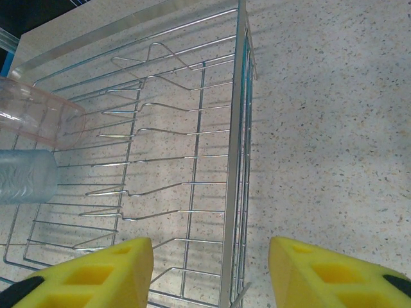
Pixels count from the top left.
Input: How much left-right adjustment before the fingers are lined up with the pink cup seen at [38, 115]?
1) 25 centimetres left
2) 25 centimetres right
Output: 1)
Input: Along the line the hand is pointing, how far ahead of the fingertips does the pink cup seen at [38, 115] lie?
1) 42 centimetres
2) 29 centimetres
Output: 2)
